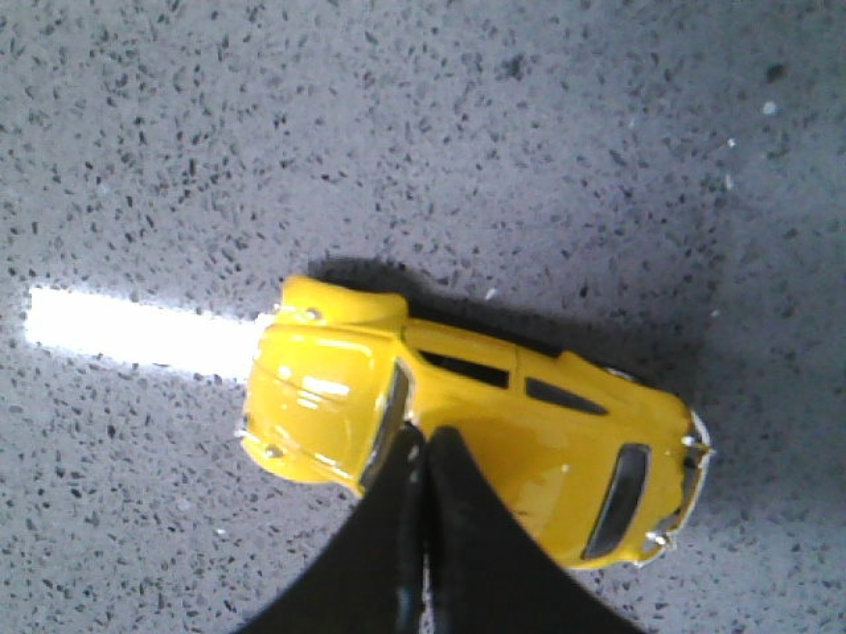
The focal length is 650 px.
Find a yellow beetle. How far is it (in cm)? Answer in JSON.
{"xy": [595, 456], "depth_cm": 13.1}
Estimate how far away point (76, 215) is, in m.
0.167
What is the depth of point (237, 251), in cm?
16.6
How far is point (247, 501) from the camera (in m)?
0.174
